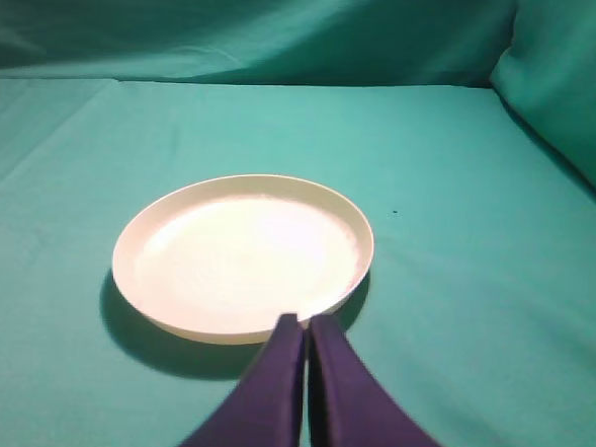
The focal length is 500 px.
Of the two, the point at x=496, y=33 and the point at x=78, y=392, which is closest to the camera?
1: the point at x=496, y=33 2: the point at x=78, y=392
2
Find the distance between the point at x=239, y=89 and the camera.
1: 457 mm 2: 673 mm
2
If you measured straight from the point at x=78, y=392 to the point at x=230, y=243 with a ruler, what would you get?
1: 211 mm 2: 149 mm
2
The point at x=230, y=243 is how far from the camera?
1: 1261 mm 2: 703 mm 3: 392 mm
3
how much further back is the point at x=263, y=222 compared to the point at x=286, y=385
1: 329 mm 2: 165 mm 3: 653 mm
1
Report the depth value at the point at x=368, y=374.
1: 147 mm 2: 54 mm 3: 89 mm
3
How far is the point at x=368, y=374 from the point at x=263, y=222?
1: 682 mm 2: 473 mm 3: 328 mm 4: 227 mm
3
